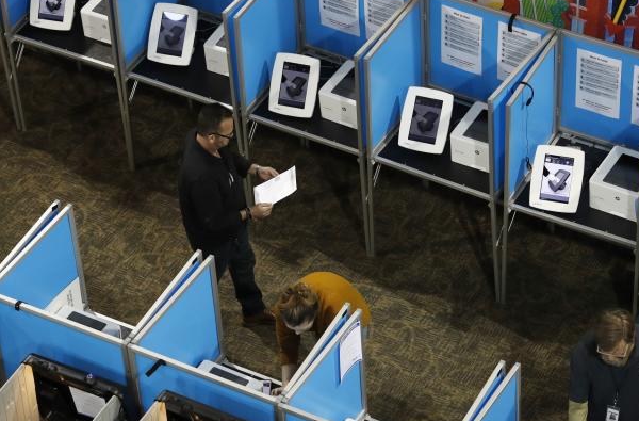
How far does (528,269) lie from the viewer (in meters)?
7.94

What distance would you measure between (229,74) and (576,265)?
2.03 metres

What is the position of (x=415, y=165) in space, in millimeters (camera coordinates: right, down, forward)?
(474, -220, 7738)

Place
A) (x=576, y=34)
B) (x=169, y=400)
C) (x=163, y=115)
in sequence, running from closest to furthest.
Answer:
(x=169, y=400), (x=576, y=34), (x=163, y=115)

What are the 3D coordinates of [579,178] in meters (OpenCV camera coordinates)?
(1.24, -0.15, 7.48)

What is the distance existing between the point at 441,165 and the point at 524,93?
2.09ft

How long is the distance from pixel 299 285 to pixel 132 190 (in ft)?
7.70

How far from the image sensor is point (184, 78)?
8.33 meters

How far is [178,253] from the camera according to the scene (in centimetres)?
816

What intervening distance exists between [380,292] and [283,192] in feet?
2.63

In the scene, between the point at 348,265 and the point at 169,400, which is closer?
the point at 169,400

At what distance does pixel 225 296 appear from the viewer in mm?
7892

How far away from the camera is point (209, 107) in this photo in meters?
6.95

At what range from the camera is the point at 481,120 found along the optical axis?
7884 millimetres

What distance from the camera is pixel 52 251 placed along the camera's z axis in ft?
21.7

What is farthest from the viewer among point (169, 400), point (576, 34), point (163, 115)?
point (163, 115)

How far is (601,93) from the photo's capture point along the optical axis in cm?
758

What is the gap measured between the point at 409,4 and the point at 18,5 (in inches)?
90.7

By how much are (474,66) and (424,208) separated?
85 centimetres

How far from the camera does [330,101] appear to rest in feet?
26.0

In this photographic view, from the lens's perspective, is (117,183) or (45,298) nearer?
(45,298)

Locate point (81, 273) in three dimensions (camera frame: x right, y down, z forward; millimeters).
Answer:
(-1034, 273, 6871)

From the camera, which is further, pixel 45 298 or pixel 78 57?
pixel 78 57
